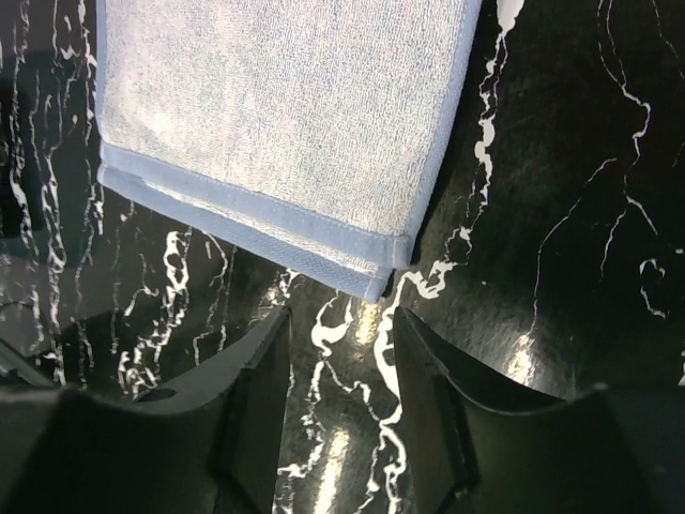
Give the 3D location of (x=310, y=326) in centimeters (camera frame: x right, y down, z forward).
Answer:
(-2.1, 3.7, 24.4)

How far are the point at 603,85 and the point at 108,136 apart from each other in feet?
0.969

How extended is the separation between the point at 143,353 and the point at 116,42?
22.7cm

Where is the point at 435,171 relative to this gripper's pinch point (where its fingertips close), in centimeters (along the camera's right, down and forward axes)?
(4.1, -5.9, 3.8)

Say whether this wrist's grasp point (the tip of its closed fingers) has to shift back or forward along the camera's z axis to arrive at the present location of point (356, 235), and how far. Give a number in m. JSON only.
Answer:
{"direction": "forward", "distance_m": 0.064}

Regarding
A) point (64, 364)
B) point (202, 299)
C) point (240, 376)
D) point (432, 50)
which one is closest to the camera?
point (240, 376)

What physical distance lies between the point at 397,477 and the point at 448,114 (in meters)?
0.191

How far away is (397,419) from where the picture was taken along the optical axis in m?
0.226

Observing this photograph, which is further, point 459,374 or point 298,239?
point 298,239

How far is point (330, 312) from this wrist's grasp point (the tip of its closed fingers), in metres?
0.087

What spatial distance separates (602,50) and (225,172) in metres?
0.191

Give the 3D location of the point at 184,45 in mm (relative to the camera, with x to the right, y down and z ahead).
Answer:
(-99, -132, 254)

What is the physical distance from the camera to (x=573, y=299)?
17.4 cm

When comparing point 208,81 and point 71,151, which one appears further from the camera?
point 71,151

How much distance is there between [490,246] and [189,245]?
0.643ft

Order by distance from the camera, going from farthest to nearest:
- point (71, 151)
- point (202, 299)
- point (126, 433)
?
point (71, 151), point (202, 299), point (126, 433)

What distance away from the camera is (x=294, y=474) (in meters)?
0.271

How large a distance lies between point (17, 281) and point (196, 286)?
0.264 meters

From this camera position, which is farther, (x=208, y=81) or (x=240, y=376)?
(x=208, y=81)

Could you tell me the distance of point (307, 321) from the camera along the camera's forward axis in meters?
0.245

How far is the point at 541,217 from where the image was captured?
0.574 feet

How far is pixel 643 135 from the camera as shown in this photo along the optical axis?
15.3 centimetres

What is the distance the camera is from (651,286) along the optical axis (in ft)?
0.524

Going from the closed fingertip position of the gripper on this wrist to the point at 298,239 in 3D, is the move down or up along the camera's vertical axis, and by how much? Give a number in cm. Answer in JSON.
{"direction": "up", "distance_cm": 3.2}

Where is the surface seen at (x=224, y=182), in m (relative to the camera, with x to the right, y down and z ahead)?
(-0.072, -0.047, 0.247)

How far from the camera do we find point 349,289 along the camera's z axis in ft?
0.711

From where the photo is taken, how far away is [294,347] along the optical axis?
0.830 feet
